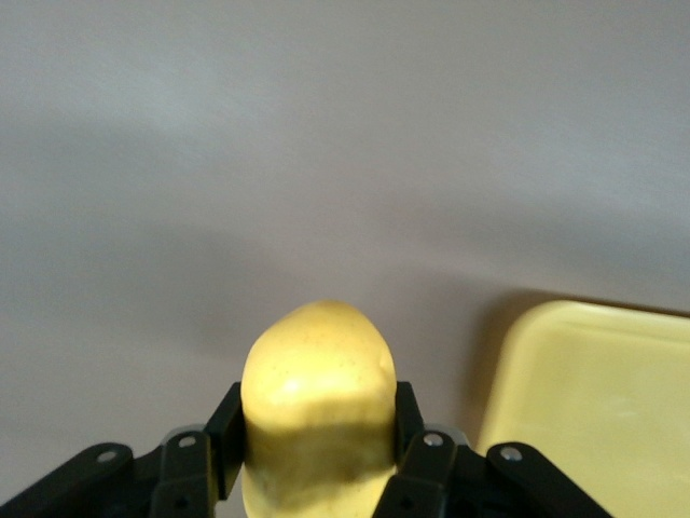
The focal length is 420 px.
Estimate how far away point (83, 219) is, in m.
0.293
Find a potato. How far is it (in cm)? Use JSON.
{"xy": [319, 371], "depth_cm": 12.5}
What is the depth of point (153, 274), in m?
0.298
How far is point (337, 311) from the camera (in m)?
0.144
